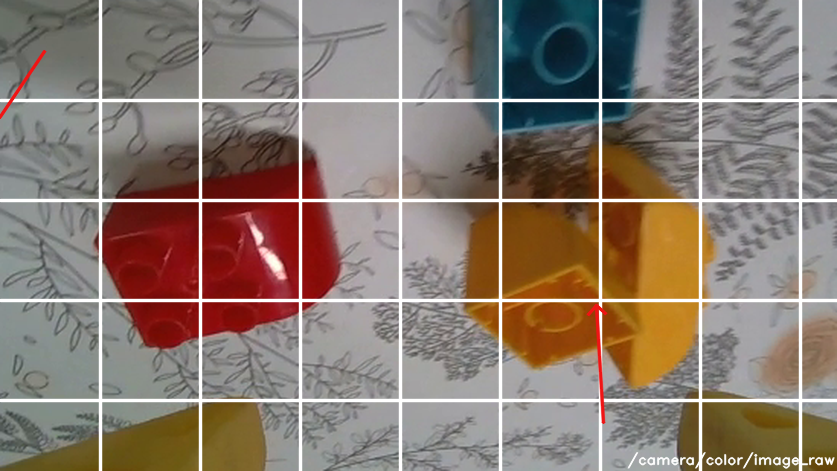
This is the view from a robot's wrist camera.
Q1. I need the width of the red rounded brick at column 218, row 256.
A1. Best guess: 49 mm.

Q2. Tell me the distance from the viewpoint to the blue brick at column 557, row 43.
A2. I'd say 126 mm.

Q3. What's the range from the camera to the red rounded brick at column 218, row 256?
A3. Depth: 130 mm.

